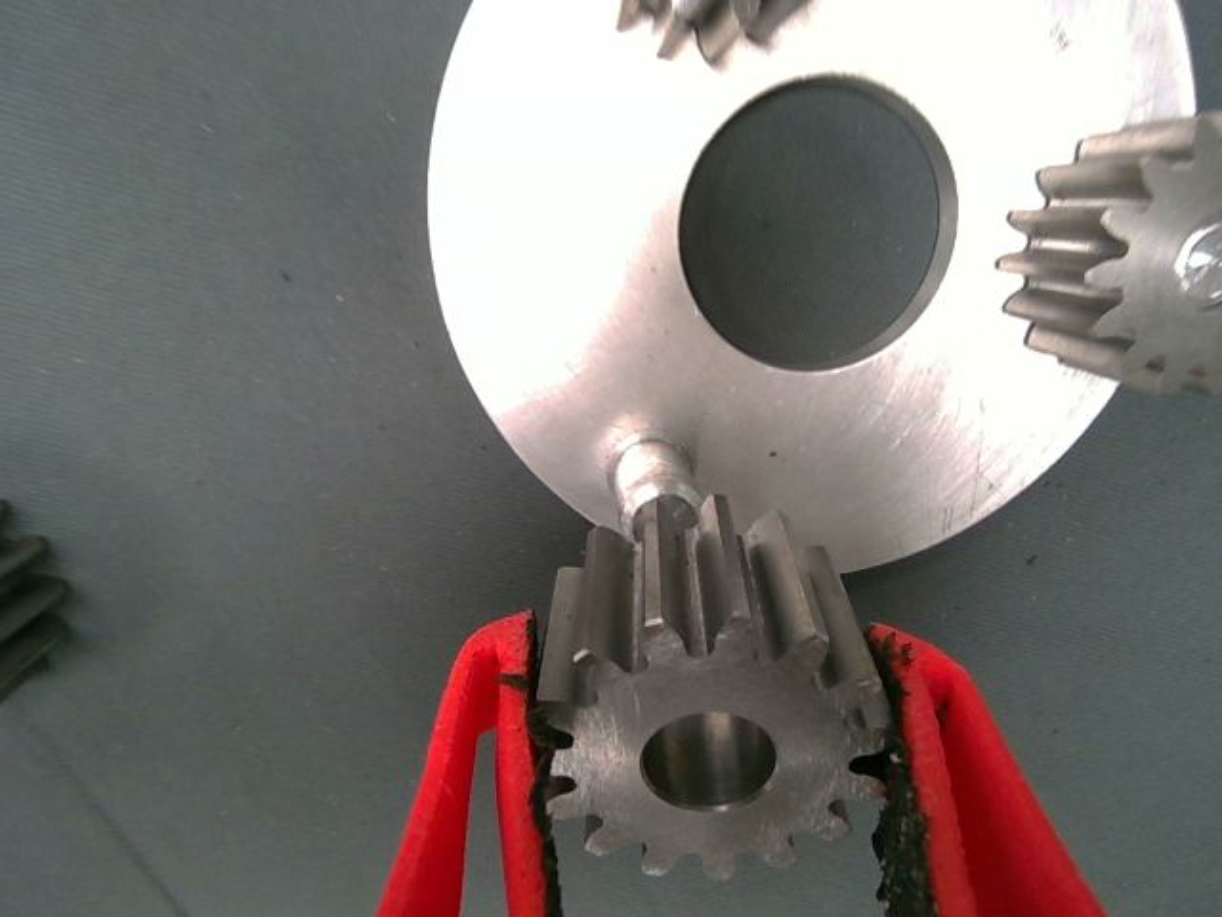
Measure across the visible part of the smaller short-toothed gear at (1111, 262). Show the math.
True size ~ 4.1 cm
Endpoints: (1111, 134), (1111, 377)
Apparent size = 377 - 134 = 243 px
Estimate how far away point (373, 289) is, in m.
0.14
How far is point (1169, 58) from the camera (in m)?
0.13
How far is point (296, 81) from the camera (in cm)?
12.9
